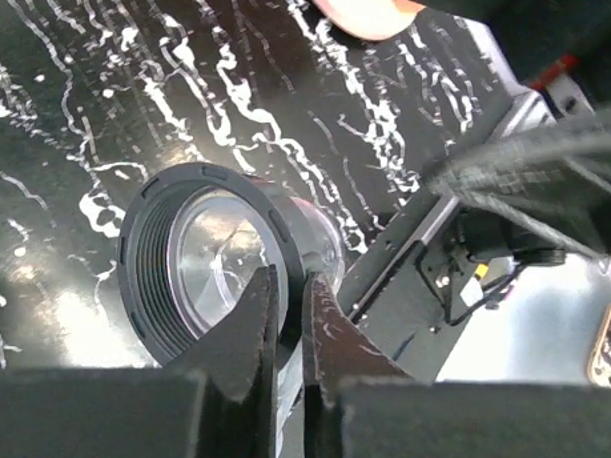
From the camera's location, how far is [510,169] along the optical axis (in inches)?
5.44

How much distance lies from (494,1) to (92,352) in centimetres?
32.8

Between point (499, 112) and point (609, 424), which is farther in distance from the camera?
point (499, 112)

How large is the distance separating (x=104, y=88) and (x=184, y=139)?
73mm

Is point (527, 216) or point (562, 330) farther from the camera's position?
point (562, 330)

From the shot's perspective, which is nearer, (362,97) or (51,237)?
(51,237)

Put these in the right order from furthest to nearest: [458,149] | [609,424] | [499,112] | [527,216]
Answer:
[499,112], [458,149], [527,216], [609,424]

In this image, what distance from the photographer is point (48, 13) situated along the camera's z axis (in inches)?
14.78

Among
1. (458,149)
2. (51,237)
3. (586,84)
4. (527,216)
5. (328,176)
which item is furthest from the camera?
(458,149)

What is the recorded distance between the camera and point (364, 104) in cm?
56.6

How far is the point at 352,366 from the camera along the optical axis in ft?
0.269

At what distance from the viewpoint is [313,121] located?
0.519m

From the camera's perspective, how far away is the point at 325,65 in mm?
540

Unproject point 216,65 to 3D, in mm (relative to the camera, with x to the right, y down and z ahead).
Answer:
(-80, -146, 459)

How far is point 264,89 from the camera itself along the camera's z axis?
19.18 inches

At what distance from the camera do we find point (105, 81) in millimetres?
395

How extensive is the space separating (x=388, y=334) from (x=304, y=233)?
0.410m

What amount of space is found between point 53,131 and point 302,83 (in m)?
0.246

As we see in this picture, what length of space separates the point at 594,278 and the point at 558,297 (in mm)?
119

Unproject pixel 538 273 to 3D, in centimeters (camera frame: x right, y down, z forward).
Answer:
(32.3, 6.2, 72.5)

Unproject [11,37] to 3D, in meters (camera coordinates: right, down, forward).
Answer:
(-0.209, -0.136, 0.358)

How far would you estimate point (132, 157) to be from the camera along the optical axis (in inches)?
15.74

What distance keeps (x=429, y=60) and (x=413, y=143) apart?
0.125 m
